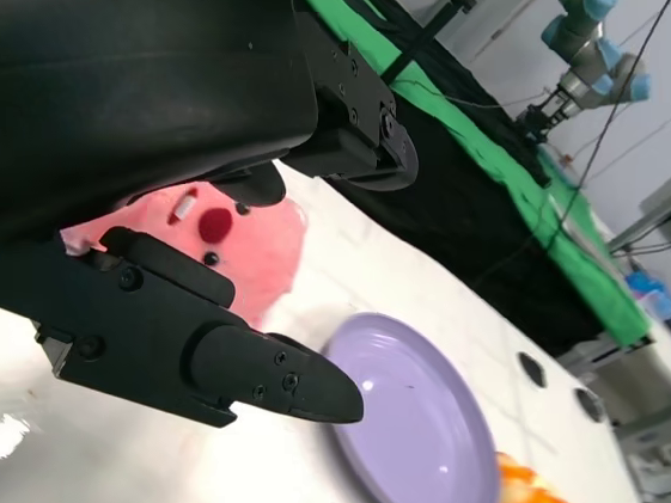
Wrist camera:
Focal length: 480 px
How far off is the spot at (139, 471) from whoever took this picture? No need to be exact.
=> Close to 0.23 m.
If I'm looking through this camera, how far away is the spot at (607, 100)? No need to be exact.
=> Roughly 1.31 m from the viewpoint.
Who's closer to the camera, the spot at (263, 22) or the spot at (475, 376)?
=> Pretty sure it's the spot at (263, 22).
Work out how far the spot at (410, 356) is from the camera's viewpoint. No need to be exact.
=> 0.46 m, roughly.
The spot at (603, 221) further away than the spot at (660, 214)? Yes or no?
=> Yes.
Next, the distance between the spot at (660, 214) and the spot at (139, 471). No need to be exact.
=> It's about 1.68 m.
